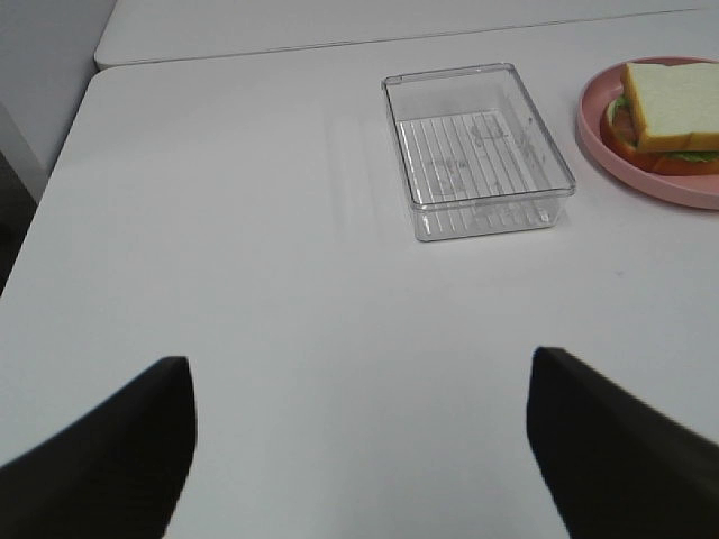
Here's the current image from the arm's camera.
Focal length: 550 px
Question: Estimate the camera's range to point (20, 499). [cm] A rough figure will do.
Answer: 7 centimetres

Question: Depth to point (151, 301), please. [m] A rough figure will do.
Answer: 0.45 metres

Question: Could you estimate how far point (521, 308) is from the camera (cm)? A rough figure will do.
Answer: 43 centimetres

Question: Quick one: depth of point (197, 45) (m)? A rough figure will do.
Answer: 0.71 metres

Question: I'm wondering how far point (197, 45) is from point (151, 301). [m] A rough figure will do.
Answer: 0.40 metres

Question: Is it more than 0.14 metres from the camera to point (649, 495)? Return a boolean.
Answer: False

